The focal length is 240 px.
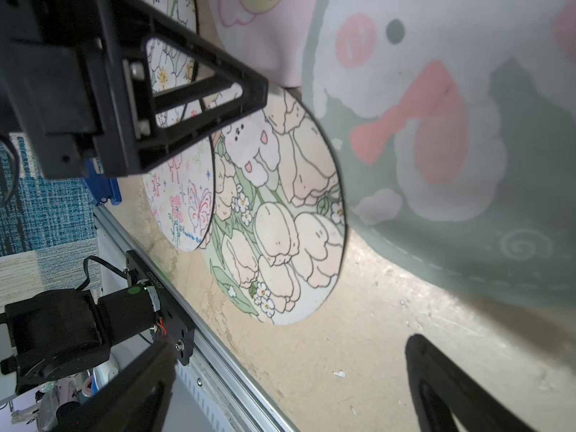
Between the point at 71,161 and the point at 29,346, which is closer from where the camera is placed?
the point at 71,161

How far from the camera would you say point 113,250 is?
19.68 inches

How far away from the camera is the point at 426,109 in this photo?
10.9cm

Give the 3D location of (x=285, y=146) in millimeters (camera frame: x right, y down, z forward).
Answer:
(-1, -44, 164)

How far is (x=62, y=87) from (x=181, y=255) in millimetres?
227

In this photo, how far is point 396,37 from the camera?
11.1 centimetres

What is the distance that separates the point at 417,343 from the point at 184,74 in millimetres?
255

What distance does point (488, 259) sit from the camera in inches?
4.05

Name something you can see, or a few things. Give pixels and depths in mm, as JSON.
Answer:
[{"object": "tulip coaster", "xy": [279, 210], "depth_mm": 179}]

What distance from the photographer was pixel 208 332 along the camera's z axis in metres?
0.286

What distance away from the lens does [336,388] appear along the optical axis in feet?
0.565

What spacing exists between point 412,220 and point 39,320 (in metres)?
0.376

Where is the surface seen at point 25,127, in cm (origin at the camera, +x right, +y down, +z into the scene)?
(-10.3, -3.2, 9.6)

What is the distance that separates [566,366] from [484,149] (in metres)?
0.085

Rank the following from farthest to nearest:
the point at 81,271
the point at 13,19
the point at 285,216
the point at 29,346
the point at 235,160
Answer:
the point at 81,271 > the point at 29,346 > the point at 235,160 > the point at 285,216 > the point at 13,19

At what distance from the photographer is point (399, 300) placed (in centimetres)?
13.1

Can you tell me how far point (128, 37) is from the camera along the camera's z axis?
0.323ft

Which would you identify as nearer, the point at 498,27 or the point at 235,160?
the point at 498,27
